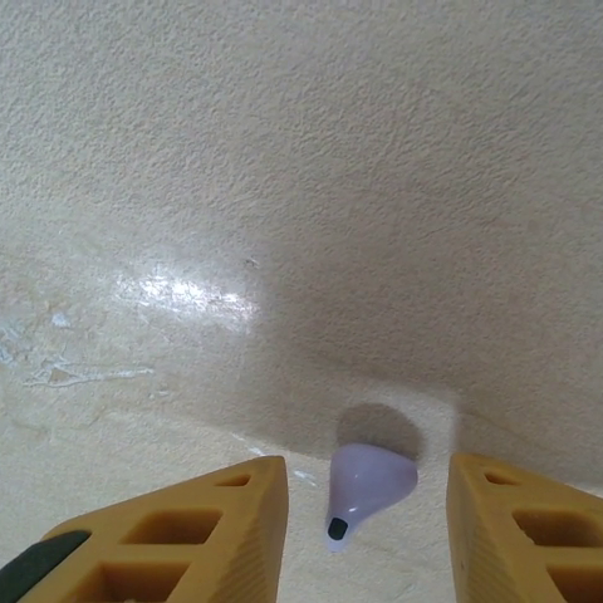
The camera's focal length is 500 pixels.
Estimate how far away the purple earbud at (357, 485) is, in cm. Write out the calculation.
Actual span ≈ 1.4 cm
Edges: (333, 454), (378, 512)
Apparent span = √((378 − 333)² + (512 − 454)²) = 73 px
Depth = focal length × actual span / apparent span = 500 × 1.4 / 73 = 9.6 cm
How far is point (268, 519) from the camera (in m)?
0.078
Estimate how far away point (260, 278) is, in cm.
8.6
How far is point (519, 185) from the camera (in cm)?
7.2
